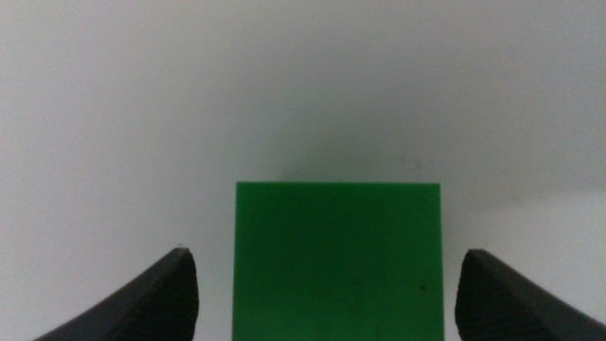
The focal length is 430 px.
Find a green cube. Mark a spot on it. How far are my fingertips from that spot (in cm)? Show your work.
Where the fingertips would meet: pixel (327, 283), depth ≈ 11.9 cm
Green cube: pixel (337, 268), depth ≈ 10.6 cm
Ahead = object depth − fingertip depth = 10.6 − 11.9 = -1.3 cm
Right of the fingertips ≈ 0.2 cm
Down from the fingertips ≈ -0.7 cm
Total distance = √(ahead² + right² + down²) = √((-1.3)² + 0.2² + (-0.7)²) = 1.5 cm
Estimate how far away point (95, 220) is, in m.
0.14
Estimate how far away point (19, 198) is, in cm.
14.5
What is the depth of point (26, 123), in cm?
14.7
